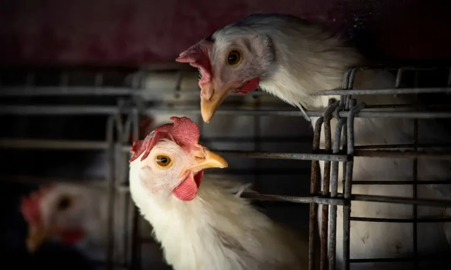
**Tell me the distance from the viewpoint to the white chicken at 76,219. Give it in cm. Answer in JSON.**
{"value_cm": 52.3}

